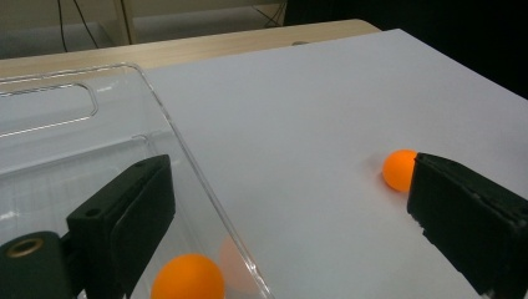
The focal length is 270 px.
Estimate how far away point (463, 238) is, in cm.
6.2
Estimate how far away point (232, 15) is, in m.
2.04
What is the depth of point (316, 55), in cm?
43.2
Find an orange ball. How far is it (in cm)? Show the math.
Pixel: (187, 278)
Endpoints: (156, 276), (223, 276)
Span in pixels = 223 - 156 = 67 px
Real span ≈ 3.8 cm
Depth = focal length × real span / span in pixels = 270 × 3.8 / 67 = 15.3 cm
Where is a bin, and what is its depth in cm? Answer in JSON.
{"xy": [75, 131], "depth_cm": 22.8}
